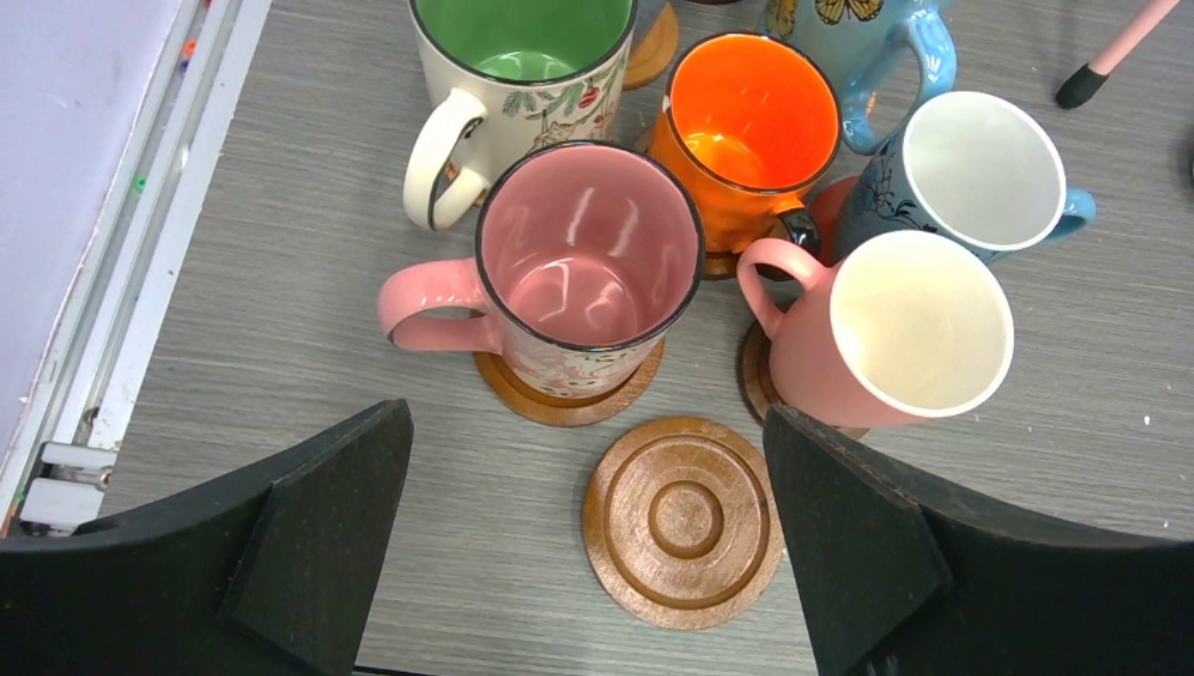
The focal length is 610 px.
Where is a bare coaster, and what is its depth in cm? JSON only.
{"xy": [682, 521], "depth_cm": 32.4}
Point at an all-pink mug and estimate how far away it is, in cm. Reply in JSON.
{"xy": [577, 278], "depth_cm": 33.6}
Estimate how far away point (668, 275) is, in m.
0.27
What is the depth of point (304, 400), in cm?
32.5
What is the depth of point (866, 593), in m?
0.10
